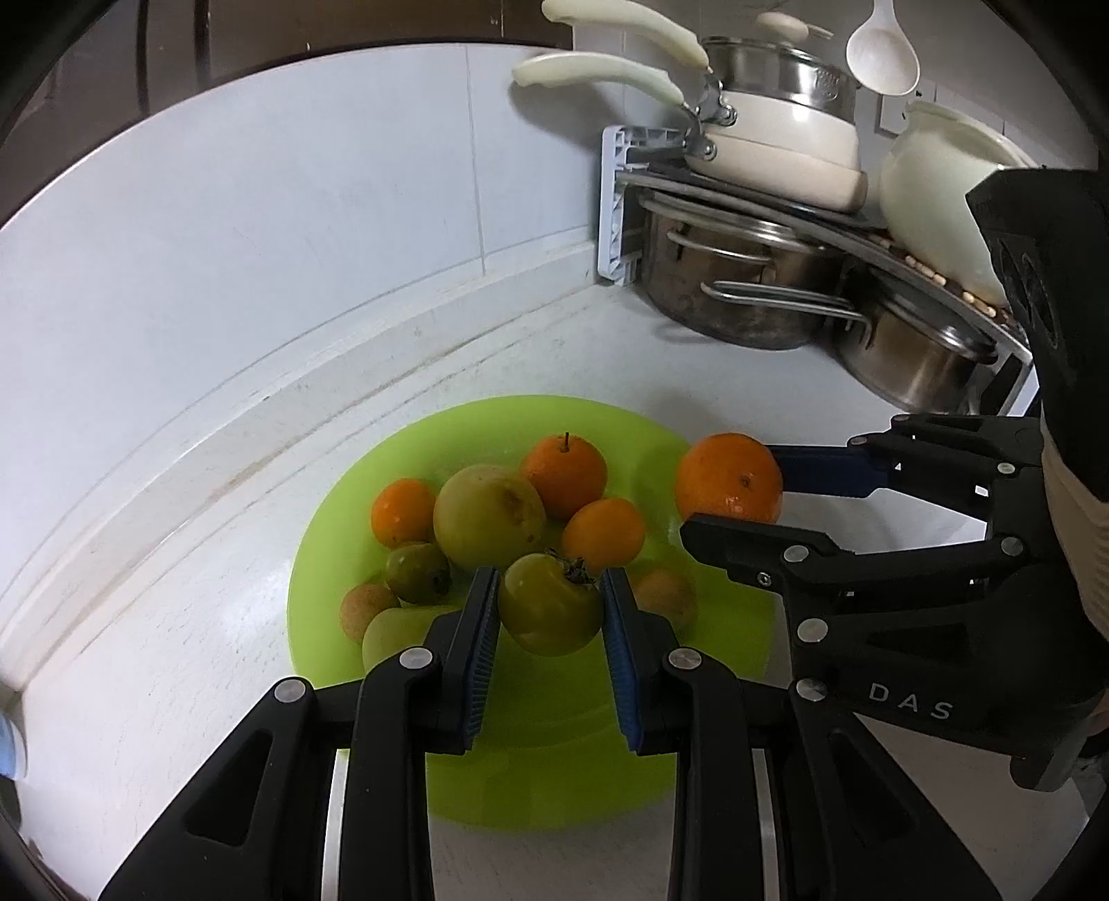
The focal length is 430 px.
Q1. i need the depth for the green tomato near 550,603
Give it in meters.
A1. about 0.102 m

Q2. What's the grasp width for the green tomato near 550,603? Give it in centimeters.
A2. about 2.9 cm

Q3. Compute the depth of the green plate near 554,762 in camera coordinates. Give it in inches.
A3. about 5.0 in

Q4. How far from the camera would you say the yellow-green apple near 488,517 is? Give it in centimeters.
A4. about 15.9 cm

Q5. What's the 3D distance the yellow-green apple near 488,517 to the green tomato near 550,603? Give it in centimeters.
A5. about 6.4 cm

